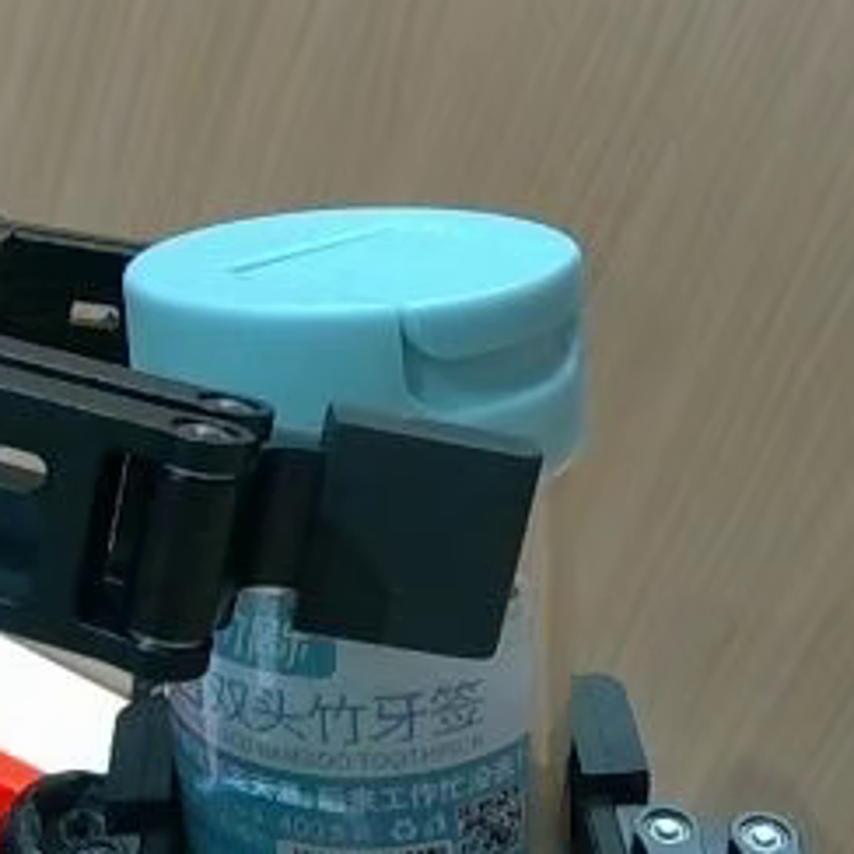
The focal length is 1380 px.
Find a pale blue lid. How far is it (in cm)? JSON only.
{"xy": [404, 309], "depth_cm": 11.5}
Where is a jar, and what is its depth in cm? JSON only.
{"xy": [372, 789], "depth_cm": 13.2}
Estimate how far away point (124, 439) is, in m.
0.114
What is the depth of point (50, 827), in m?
0.288
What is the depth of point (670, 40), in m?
0.512
